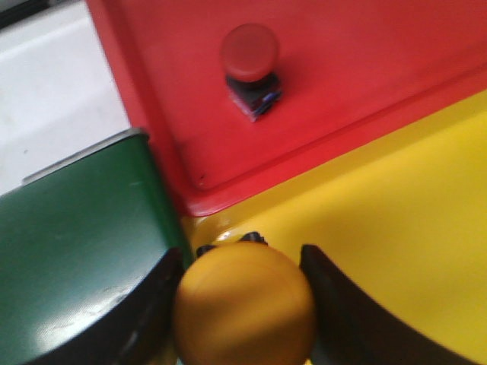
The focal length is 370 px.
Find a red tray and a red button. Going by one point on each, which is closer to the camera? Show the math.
Red tray: at (366, 68), depth: about 31.4 cm
Red button: at (251, 46), depth: about 24.0 cm
Compare the depths: 24.0 < 31.4
Closer: red button
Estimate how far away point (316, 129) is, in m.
0.30
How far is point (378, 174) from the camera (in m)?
0.29
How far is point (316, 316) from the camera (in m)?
0.09
